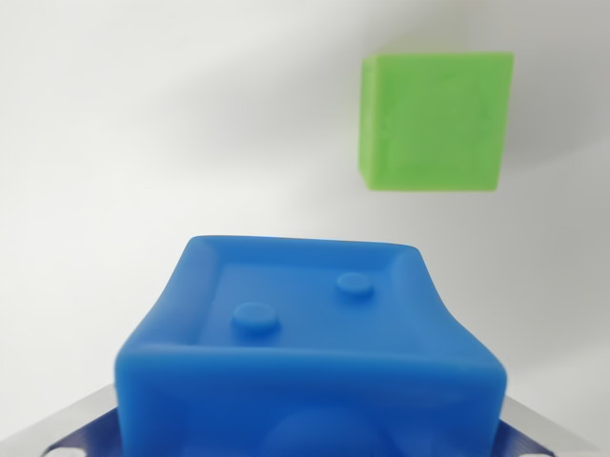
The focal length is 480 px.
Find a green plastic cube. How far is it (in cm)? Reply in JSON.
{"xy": [434, 122], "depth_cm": 19.4}
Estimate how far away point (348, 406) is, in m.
0.07
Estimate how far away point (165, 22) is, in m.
0.23
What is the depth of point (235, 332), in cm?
7.5
